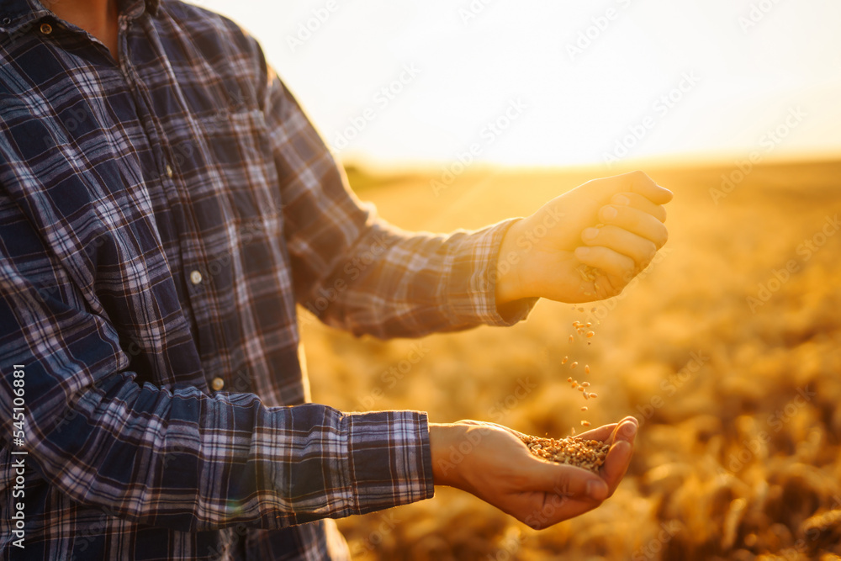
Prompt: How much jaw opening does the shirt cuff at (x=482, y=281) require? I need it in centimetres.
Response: 9.7 centimetres

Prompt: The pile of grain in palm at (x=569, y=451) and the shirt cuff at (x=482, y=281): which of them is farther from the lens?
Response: The shirt cuff

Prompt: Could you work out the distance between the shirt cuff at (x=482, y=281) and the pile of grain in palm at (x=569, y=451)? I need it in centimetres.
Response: 18.9 centimetres

